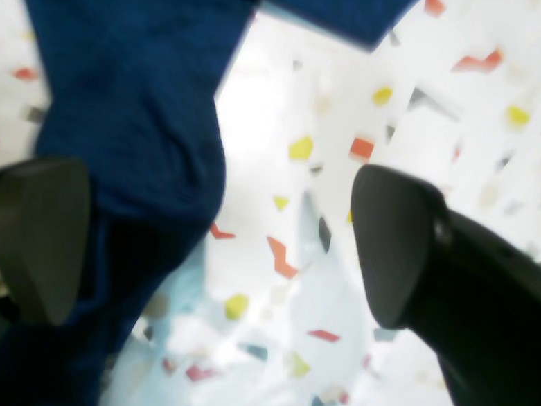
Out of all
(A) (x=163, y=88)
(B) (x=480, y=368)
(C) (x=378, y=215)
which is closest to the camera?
(B) (x=480, y=368)

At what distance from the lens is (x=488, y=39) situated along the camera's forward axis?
0.570 feet

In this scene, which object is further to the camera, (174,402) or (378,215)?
(174,402)

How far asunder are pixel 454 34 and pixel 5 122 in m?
0.186

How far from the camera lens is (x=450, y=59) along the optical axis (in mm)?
171

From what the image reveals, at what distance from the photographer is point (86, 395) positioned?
12.9 cm

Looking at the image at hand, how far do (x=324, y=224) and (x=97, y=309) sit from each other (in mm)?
96

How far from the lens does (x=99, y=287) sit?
12.0 cm

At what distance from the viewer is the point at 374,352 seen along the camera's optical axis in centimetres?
17.4

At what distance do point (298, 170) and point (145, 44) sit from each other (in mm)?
78

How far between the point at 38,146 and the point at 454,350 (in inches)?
5.84

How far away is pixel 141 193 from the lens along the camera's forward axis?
12.0 centimetres

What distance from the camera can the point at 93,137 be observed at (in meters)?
0.121

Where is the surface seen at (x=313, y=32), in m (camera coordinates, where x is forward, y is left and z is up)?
(0.160, -0.016, 0.068)

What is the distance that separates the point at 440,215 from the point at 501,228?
0.127 metres

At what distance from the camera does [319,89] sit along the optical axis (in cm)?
16.2

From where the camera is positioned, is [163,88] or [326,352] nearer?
[163,88]

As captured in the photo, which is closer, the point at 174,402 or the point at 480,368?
the point at 480,368

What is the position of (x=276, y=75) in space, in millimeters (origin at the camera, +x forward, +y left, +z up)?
(158, -2, 51)

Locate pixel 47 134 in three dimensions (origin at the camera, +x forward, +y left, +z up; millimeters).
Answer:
(136, 85, 27)

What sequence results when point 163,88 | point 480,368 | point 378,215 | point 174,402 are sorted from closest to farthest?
point 480,368 < point 378,215 < point 163,88 < point 174,402

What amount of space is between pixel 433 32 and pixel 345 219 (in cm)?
8.4

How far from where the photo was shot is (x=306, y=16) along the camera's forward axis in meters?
0.159
